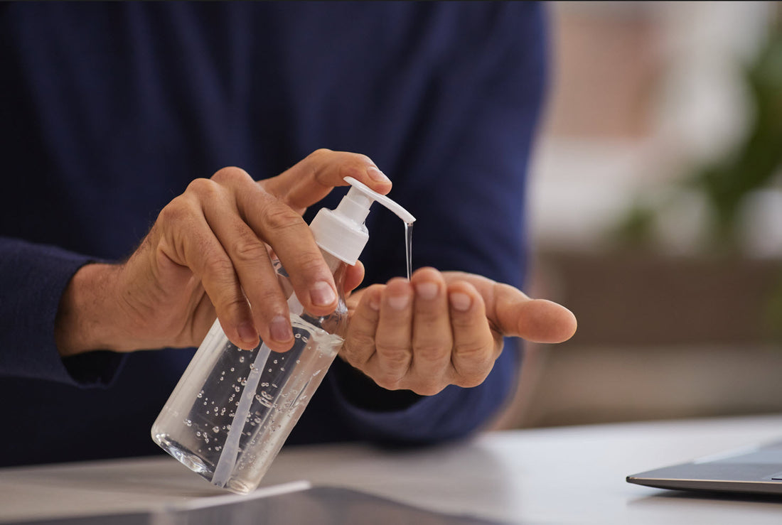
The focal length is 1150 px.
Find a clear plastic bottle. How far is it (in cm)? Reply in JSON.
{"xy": [262, 379], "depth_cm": 59.1}
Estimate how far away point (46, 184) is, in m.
0.850
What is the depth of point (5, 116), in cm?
83.8
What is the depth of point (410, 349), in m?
0.570
